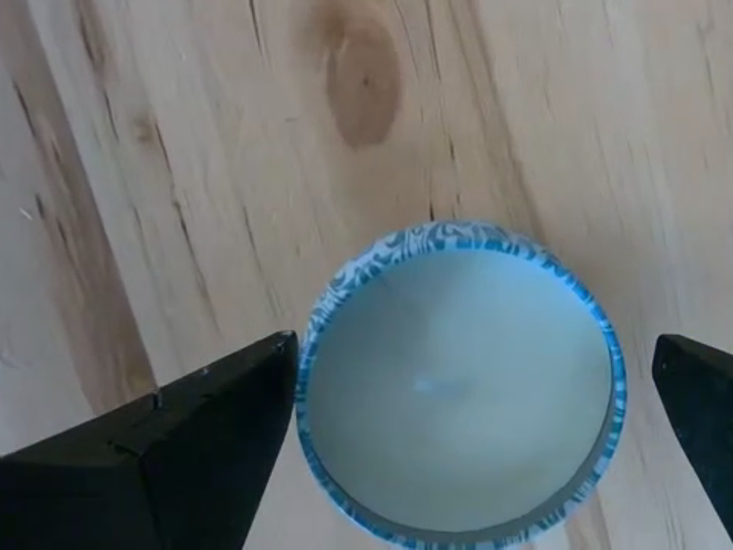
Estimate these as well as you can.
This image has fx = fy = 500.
How far must the arm move sideways so the gripper is aligned with the patterned tealight cup at (463, 390), in mm? Return JSON. Count right as positive.
=> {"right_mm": -4}
Tell me how far into the scene the patterned tealight cup at (463, 390) sits, measured from the camera. Use mm. Return JSON.
=> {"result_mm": 98}
